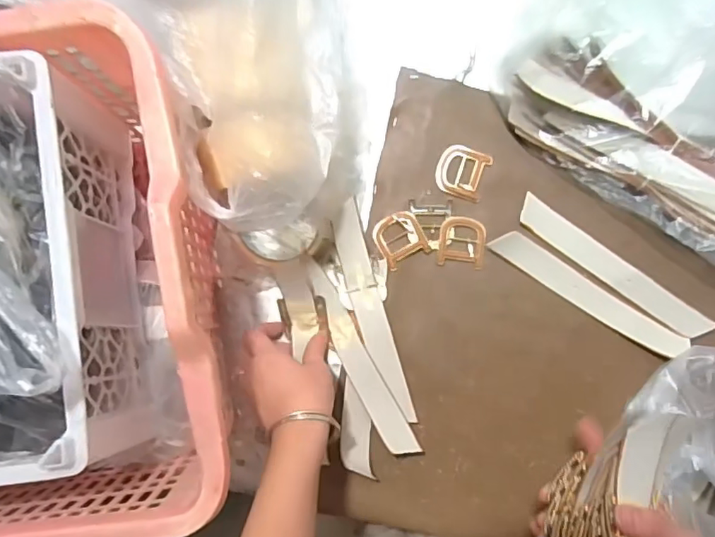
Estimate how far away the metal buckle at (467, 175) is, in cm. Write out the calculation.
Edge pixels: (471, 148), (450, 196)
True size ≈ 5.3 cm
Size in the image = √((471 − 450)² + (196 − 148)²) = 52 px
Focal length ≈ 540 px
Distance from the camera = focal length × true size / size in the image = 540 × 5.3 / 52 = 55.0 cm
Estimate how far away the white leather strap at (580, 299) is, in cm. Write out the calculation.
Edge pixels: (499, 237), (681, 353)
True size ≈ 22.1 cm
Size in the image = √((681 − 499)² + (353 − 237)²) = 216 px
Distance from the camera = focal length × true size / size in the image = 540 × 22.1 / 216 = 55.2 cm
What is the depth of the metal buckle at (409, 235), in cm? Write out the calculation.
Edge pixels: (387, 215), (408, 257)
True size ≈ 4.7 cm
Size in the image = √((408 − 387)² + (257 − 215)²) = 47 px
Distance from the camera = focal length × true size / size in the image = 540 × 4.7 / 47 = 54.0 cm
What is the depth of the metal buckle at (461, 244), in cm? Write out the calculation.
Edge pixels: (461, 216), (461, 262)
True size ≈ 4.7 cm
Size in the image = 262 − 216 = 46 px
Distance from the camera = focal length × true size / size in the image = 540 × 4.7 / 46 = 55.2 cm
